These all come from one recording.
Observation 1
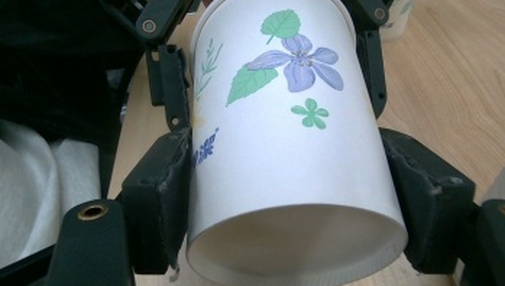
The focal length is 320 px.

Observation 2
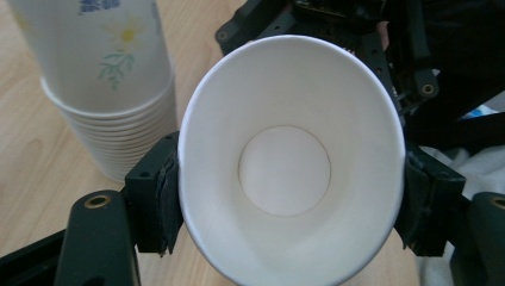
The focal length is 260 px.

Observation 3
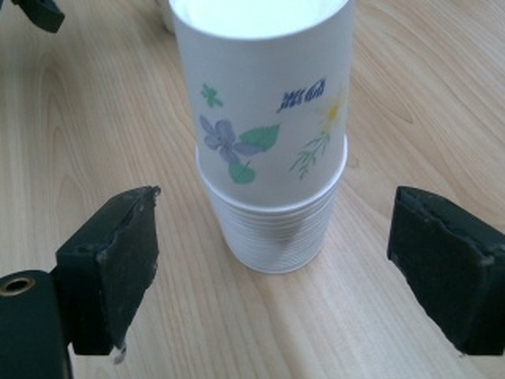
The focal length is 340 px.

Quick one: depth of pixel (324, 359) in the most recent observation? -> 207 millimetres
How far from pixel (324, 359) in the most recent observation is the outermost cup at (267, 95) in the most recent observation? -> 172 millimetres
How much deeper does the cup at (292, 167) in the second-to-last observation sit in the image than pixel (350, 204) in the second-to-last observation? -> 27 millimetres
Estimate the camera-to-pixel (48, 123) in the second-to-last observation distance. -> 233 millimetres
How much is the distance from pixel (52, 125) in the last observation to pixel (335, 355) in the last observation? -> 308 millimetres
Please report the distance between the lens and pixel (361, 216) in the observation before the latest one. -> 85 millimetres
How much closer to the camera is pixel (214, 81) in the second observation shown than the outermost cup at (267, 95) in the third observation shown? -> 20 millimetres
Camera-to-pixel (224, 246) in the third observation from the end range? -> 79 millimetres
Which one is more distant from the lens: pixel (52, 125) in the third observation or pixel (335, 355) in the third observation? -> pixel (52, 125) in the third observation
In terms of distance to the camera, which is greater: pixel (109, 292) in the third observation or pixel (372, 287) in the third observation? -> pixel (372, 287) in the third observation
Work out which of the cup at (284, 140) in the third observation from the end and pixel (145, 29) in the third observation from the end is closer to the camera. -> the cup at (284, 140) in the third observation from the end
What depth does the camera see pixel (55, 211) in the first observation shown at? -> 255 millimetres
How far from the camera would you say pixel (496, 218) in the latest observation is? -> 242 millimetres
